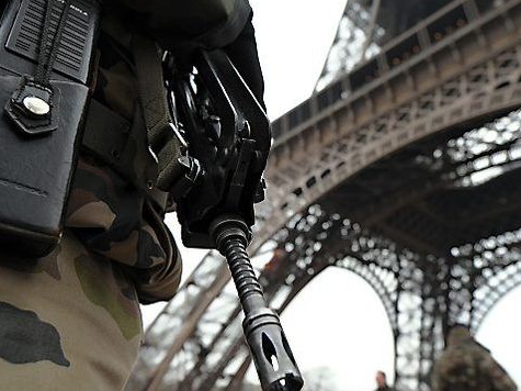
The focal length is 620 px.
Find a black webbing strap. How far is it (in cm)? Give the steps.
Pixel: (157, 118)
Endpoints: (143, 36), (169, 190)
Size in the image = √((169 - 143)² + (190 - 36)²) = 156 px
True size ≈ 12.1 cm
Depth = focal length · true size / size in the image = 620 · 12.1 / 156 = 48.1 cm
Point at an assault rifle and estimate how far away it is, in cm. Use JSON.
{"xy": [226, 196], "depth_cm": 57.6}
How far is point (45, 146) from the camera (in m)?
0.384
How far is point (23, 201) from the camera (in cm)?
35.7
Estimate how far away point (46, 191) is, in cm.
36.9
